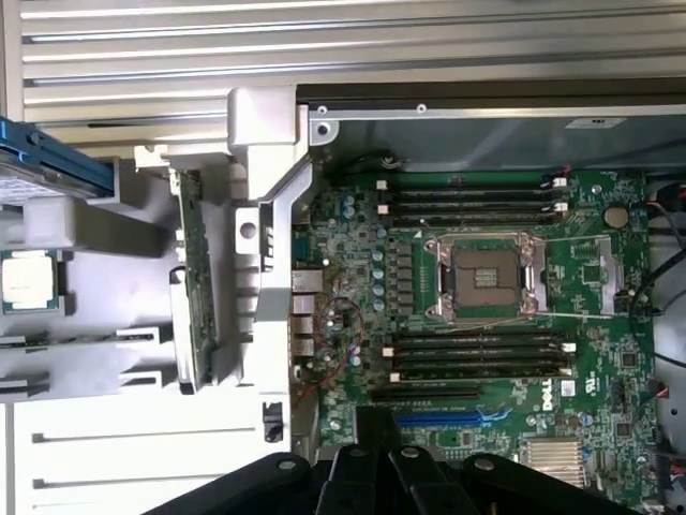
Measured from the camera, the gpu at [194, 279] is 30.2 centimeters away.
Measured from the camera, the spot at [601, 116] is 21.6 centimeters away.
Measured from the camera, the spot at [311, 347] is 34.2 centimeters away.
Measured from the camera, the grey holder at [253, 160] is 21.3 centimeters away.
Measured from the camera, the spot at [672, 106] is 21.1 centimeters away.
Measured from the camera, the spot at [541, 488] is 9.2 centimeters away.
